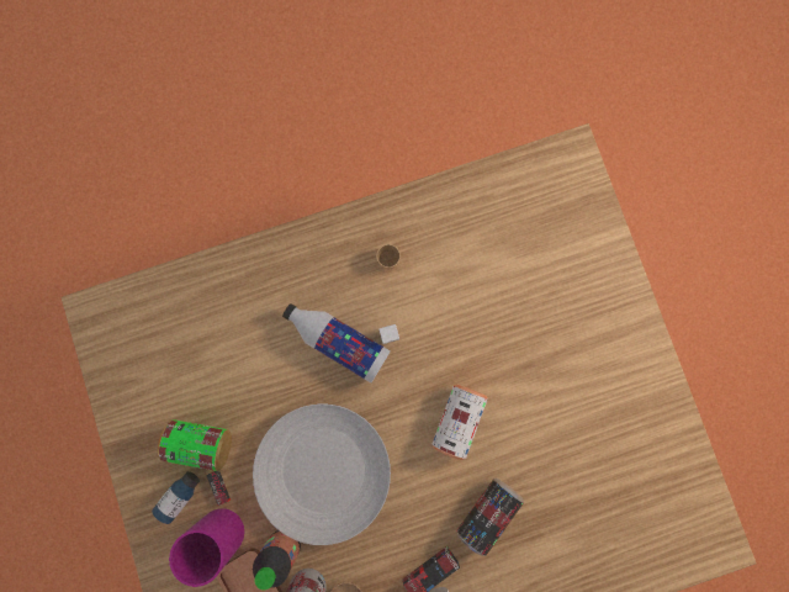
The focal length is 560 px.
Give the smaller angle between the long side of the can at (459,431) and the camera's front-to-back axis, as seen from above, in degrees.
26 degrees
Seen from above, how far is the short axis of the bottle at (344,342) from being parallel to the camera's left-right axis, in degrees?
54 degrees
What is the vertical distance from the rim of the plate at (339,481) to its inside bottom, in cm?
3cm
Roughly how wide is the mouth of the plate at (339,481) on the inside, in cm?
25cm
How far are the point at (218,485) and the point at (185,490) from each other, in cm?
6cm
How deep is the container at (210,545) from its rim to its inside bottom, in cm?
12cm
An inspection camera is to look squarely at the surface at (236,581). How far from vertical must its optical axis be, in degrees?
0 degrees
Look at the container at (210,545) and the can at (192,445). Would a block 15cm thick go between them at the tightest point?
no
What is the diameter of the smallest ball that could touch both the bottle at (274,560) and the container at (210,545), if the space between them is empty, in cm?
4cm
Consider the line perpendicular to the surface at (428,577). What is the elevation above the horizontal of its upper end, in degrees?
89 degrees
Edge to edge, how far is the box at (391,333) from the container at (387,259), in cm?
11cm
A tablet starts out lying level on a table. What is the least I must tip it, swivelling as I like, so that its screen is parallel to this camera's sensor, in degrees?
5 degrees
